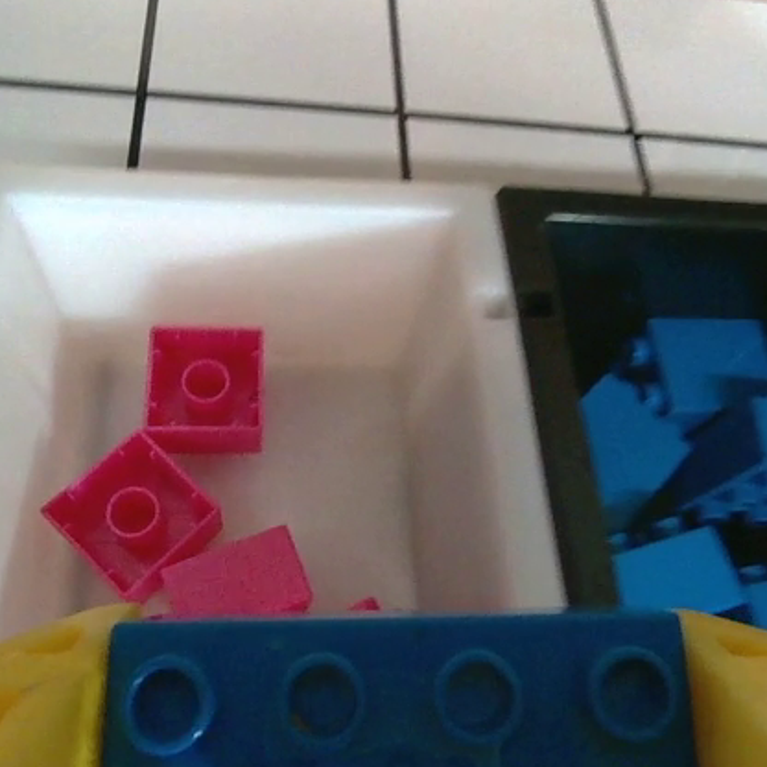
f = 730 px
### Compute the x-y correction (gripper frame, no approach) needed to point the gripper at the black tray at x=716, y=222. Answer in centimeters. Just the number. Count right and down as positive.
(8.4, -2.7)

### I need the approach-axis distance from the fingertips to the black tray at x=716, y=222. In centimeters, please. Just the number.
11.6

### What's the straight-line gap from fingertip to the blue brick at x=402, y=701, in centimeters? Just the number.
2.5

